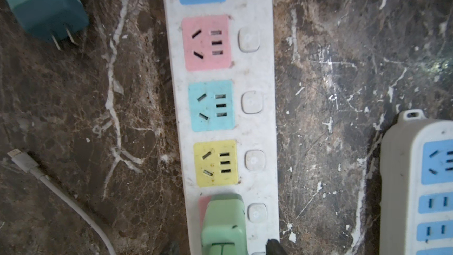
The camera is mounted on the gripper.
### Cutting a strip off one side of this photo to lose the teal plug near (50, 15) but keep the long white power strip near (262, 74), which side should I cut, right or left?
left

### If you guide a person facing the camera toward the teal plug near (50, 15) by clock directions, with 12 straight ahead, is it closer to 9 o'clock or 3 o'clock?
3 o'clock

